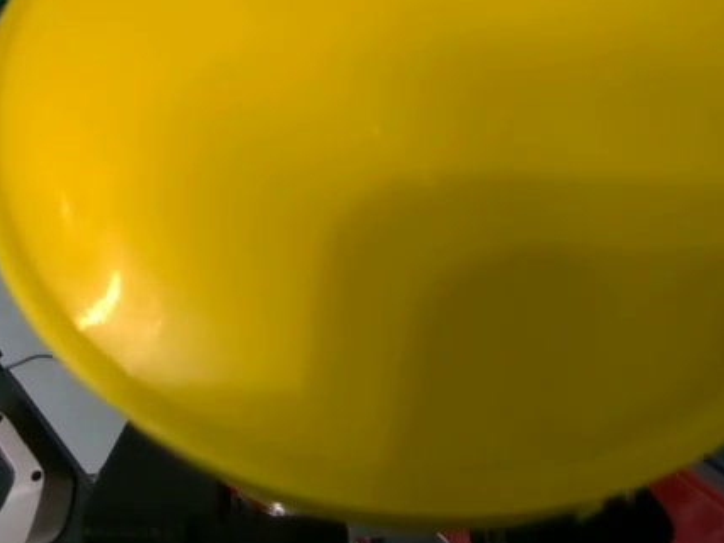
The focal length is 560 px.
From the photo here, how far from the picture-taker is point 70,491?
389 millimetres

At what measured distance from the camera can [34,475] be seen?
382 mm

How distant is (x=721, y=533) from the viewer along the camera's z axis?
0.250 m

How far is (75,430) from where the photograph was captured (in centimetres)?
120.0
